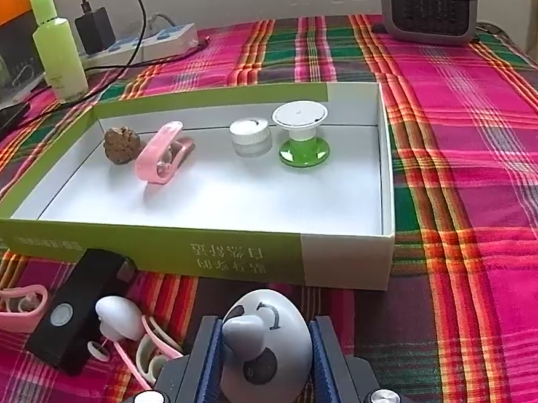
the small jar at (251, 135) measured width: 27 mm
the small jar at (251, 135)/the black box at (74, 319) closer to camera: the black box
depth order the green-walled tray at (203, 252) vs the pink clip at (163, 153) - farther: the pink clip
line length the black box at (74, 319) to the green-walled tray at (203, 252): 69 mm
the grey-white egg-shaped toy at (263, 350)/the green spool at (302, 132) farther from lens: the green spool
